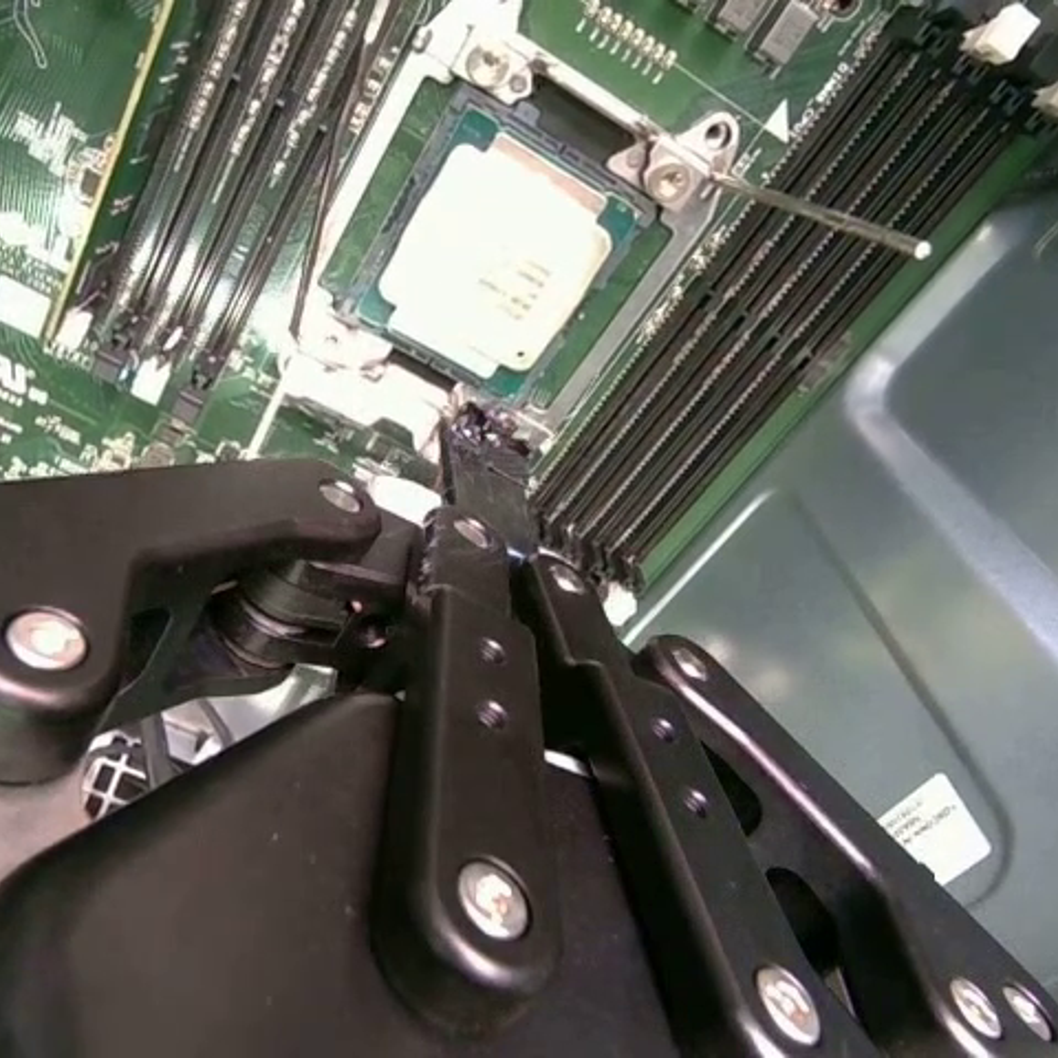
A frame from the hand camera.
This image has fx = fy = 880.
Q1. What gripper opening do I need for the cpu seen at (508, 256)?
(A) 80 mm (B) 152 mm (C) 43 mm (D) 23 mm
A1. C

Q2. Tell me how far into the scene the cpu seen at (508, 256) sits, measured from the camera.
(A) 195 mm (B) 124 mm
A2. A

